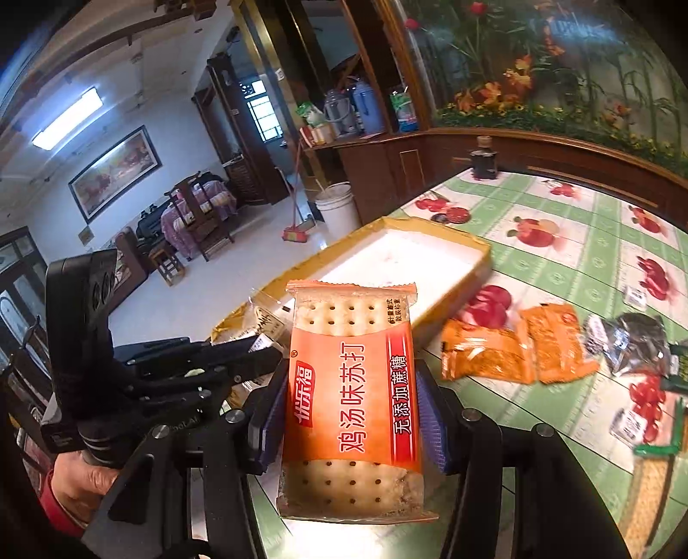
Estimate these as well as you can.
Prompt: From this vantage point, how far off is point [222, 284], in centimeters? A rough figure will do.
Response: 218 centimeters

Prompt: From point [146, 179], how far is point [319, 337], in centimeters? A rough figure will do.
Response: 523 centimeters

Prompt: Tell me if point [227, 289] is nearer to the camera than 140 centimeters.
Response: No

